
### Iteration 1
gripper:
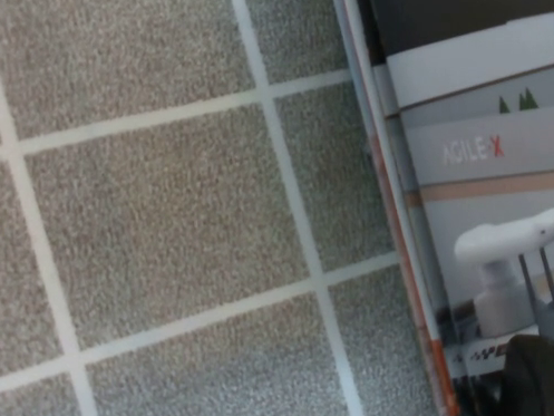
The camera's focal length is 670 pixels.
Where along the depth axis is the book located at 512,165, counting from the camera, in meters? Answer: Approx. 0.135 m.
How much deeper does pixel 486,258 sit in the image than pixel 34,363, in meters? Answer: Approx. 0.022 m.

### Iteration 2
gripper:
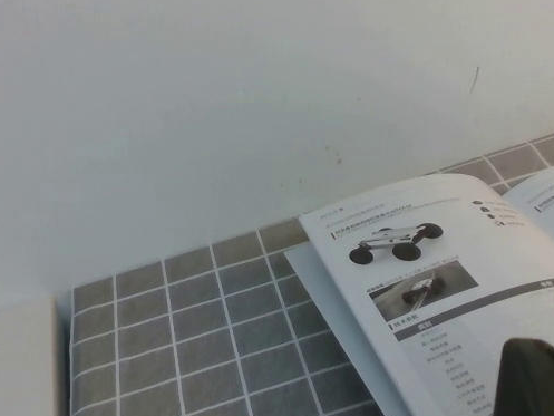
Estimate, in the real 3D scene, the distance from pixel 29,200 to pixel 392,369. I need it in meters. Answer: Approx. 0.342 m.

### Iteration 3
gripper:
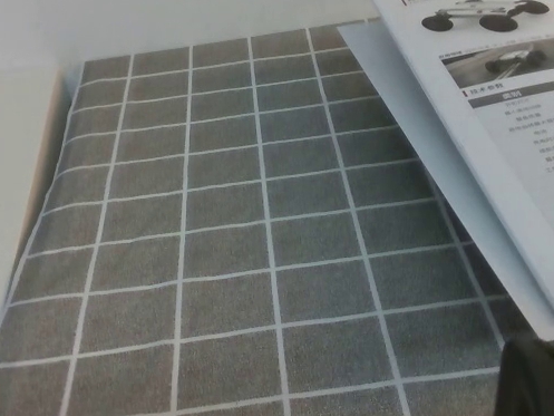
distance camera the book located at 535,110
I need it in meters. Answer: Approx. 0.338 m.
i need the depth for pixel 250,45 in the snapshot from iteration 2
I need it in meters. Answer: Approx. 0.541 m.
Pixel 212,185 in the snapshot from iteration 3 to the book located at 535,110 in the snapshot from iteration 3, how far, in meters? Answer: Approx. 0.191 m.
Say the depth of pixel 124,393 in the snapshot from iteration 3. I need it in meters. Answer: Approx. 0.310 m.
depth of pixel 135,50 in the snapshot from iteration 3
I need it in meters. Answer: Approx. 0.565 m.
